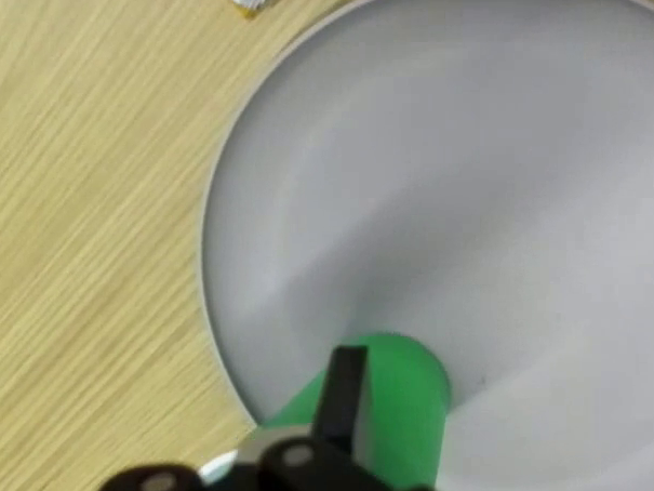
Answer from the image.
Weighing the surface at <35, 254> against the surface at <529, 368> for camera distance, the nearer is the surface at <529, 368>.
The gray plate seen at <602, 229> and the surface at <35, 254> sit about 0.272m from each other.
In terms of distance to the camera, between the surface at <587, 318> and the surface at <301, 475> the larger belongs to the surface at <587, 318>.
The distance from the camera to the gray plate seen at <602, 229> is 0.314m.
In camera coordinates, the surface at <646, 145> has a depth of 0.299m.
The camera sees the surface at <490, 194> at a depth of 0.325m.
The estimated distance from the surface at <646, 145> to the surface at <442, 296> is 0.106m.
